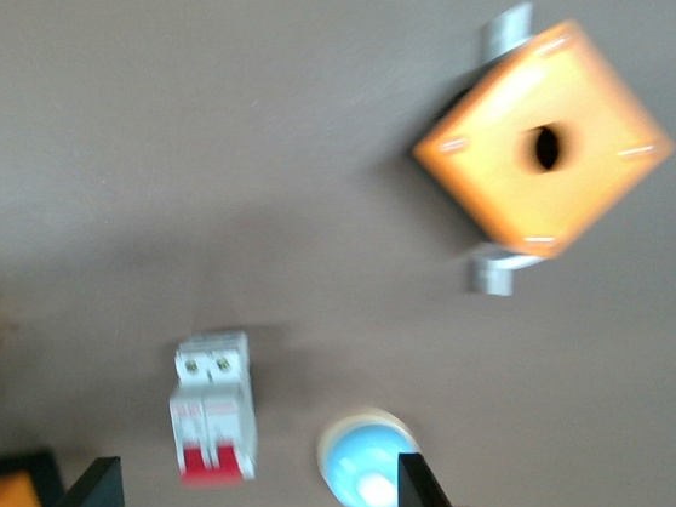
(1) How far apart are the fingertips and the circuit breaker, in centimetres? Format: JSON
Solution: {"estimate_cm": 8.2}
